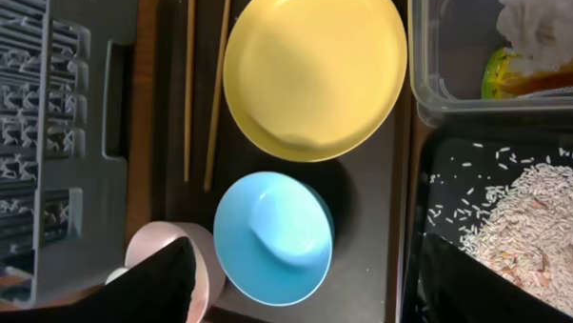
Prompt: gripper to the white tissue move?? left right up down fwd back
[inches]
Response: right by 6.4, then up by 2.7, then forward by 5.9

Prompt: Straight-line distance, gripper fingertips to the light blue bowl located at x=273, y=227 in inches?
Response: 9.4

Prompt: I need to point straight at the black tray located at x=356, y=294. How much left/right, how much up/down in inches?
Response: right by 2.0, then down by 7.0

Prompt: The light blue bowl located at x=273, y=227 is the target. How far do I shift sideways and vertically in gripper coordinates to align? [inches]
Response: left by 1.2, then down by 5.4

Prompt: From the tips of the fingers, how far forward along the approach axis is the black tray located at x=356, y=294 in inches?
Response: 5.5

